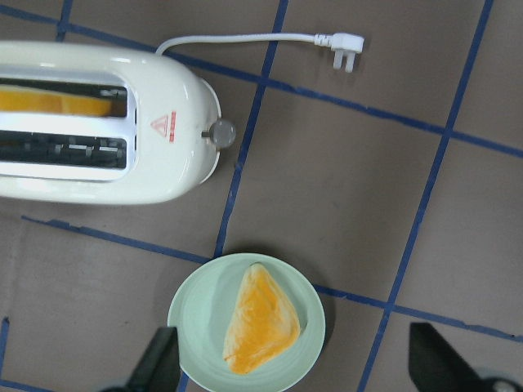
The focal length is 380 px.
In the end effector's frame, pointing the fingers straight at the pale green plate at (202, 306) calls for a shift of 9.2 cm left and 11.4 cm down.
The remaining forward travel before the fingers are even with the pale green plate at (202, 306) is 30.8 cm.
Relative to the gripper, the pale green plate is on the left.
